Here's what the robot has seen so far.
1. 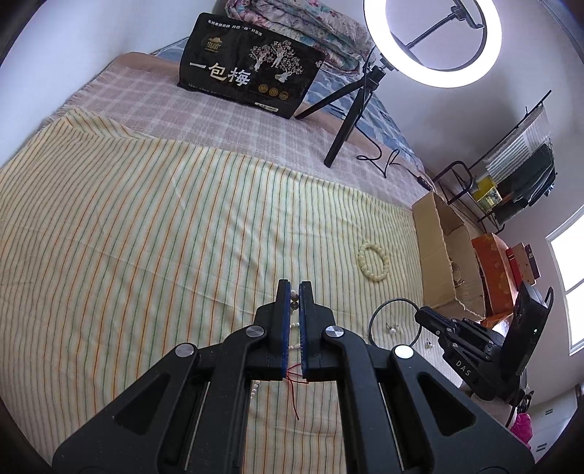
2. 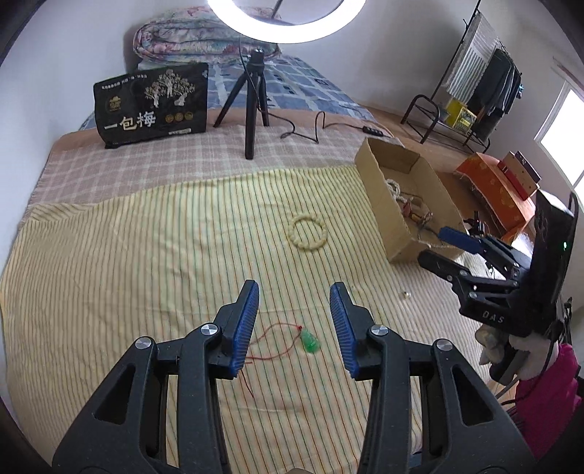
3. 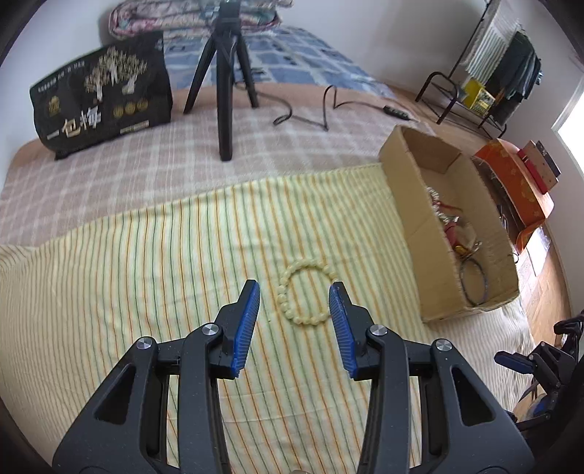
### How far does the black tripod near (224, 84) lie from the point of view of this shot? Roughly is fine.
21 cm

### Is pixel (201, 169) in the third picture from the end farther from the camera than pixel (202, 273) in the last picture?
Yes

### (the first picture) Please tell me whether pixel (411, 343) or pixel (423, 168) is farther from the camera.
Pixel (423, 168)

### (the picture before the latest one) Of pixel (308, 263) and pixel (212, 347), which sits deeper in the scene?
Pixel (308, 263)

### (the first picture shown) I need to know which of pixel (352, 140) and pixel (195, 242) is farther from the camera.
Pixel (352, 140)

